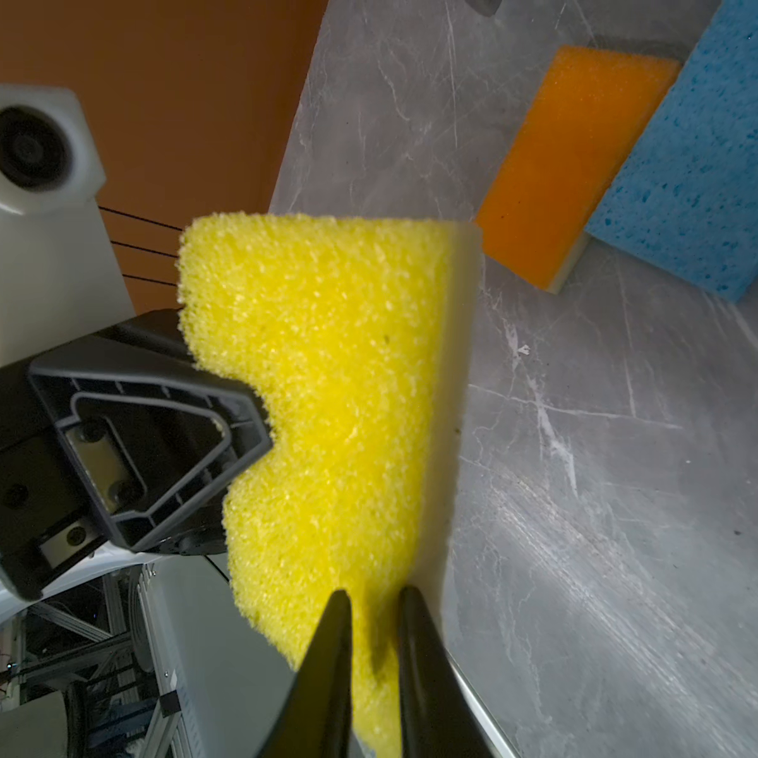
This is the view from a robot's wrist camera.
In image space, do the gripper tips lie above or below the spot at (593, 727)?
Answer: above
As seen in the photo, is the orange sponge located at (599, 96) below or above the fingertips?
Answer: above
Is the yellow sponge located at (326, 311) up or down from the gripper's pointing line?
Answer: up
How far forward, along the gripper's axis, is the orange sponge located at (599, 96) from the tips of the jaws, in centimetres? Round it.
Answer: 20 cm
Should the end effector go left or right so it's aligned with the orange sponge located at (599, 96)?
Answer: right
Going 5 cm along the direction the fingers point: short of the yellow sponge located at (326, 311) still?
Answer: no
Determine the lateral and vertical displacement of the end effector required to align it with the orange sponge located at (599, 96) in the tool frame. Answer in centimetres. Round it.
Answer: right 12 cm, up 11 cm
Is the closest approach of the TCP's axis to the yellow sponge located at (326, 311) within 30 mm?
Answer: no
